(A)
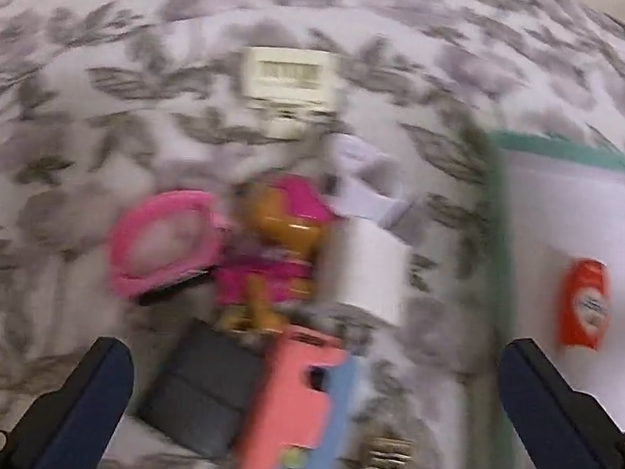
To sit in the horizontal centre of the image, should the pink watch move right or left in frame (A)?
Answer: Right
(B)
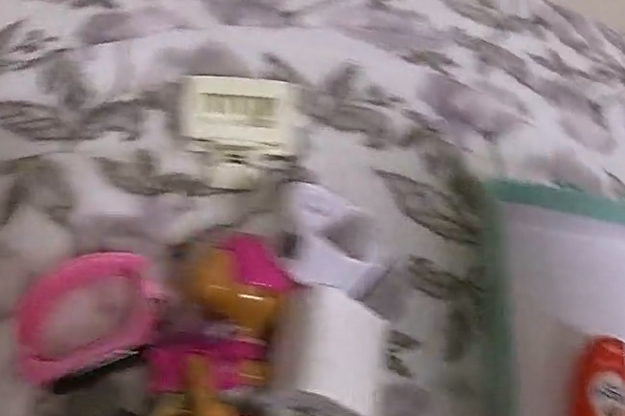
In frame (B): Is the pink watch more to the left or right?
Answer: Left
